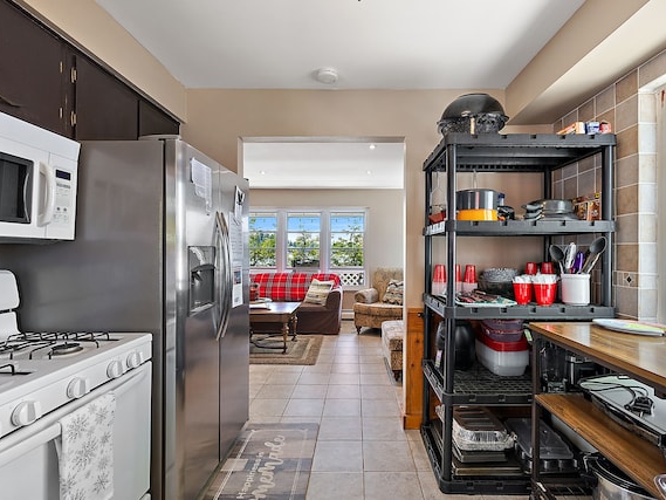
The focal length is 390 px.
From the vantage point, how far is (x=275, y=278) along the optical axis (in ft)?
23.3

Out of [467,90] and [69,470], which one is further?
[467,90]

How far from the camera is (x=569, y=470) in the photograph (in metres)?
1.94

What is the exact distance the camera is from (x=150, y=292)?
5.60ft

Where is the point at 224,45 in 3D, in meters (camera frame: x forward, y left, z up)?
(2.27, 0.62, 1.18)

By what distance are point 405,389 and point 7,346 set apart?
2.29 m

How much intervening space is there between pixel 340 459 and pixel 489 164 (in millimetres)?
2127

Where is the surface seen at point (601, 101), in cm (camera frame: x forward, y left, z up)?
(216, -150, 83)

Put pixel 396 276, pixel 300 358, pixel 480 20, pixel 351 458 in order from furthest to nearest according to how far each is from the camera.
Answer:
pixel 396 276 > pixel 300 358 > pixel 351 458 > pixel 480 20

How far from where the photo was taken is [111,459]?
1362mm

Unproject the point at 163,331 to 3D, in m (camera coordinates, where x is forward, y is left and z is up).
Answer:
(1.70, 0.73, -0.35)

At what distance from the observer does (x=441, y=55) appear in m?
2.34

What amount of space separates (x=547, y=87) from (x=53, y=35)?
2.43 m

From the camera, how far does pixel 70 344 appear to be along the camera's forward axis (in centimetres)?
142

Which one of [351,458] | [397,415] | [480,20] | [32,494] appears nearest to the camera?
[32,494]

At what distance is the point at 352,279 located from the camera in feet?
25.1

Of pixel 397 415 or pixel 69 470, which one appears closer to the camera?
pixel 69 470

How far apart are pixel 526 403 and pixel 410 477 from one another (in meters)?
0.77

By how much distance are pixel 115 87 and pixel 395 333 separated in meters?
3.25

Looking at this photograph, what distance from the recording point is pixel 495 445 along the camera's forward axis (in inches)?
84.6

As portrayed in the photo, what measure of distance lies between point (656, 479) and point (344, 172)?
5671mm

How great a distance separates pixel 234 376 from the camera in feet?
8.03
